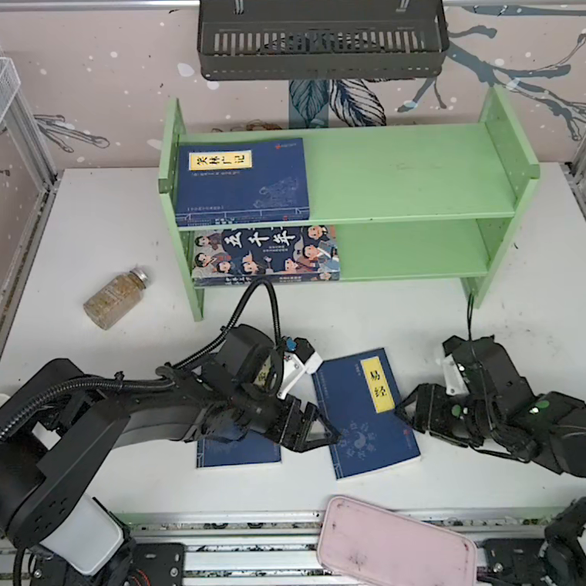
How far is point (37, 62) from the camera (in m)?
1.062
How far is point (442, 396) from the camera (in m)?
0.785
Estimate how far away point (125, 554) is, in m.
0.657
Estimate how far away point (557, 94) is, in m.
1.127
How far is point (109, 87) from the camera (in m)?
1.098
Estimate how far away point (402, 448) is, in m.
0.834
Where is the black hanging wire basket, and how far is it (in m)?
(242, 38), 0.953 m
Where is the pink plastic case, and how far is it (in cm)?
(422, 559), 73.3 cm
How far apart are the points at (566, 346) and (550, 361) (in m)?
0.042
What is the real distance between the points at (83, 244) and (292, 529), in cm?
63.8
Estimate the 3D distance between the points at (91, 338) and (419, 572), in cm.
62.4
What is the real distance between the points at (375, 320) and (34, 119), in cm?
80.1
